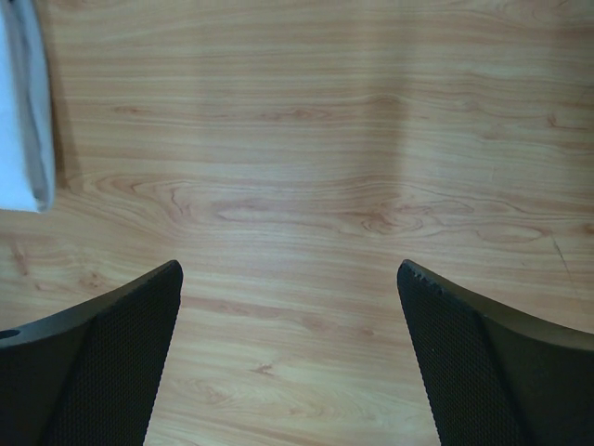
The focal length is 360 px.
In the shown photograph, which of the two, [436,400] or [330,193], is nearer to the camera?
[436,400]

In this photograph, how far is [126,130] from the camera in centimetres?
31.3

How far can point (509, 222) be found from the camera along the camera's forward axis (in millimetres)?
264

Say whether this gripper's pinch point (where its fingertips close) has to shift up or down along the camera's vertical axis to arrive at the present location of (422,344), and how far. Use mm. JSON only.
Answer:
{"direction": "down", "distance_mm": 22}

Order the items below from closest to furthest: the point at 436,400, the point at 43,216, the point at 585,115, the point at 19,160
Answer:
the point at 436,400, the point at 585,115, the point at 19,160, the point at 43,216

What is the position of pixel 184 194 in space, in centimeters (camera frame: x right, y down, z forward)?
(-9.6, -2.4, 31.7)

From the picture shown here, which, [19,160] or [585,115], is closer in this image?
[585,115]

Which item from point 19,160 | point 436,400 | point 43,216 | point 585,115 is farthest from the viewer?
point 43,216

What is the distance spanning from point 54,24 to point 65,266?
226mm

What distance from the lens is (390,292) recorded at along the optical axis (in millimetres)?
299

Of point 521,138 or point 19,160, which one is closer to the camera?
point 521,138

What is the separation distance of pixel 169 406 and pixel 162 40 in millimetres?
363

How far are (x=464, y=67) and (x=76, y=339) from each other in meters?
0.27

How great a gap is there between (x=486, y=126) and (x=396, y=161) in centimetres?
6.5

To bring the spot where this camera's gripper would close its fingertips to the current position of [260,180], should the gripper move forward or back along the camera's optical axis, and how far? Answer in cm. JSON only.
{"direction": "forward", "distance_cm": 14.9}

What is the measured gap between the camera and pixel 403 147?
0.27 m

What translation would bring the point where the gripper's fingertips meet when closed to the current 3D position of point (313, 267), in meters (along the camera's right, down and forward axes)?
(0.018, 0.019, 0.159)

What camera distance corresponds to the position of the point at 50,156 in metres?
0.31

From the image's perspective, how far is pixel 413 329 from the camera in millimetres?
132

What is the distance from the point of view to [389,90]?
0.849 ft

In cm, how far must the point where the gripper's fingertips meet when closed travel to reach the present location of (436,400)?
6.9

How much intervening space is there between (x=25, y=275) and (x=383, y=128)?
1.302 feet

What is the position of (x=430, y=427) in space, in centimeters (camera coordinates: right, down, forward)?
(12.5, 18.8, 32.4)

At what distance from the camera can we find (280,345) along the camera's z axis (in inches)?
13.23

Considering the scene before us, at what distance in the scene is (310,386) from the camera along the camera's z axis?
34.1 cm

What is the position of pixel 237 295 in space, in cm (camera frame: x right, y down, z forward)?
(-5.1, 6.9, 33.2)

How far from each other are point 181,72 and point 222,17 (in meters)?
0.05
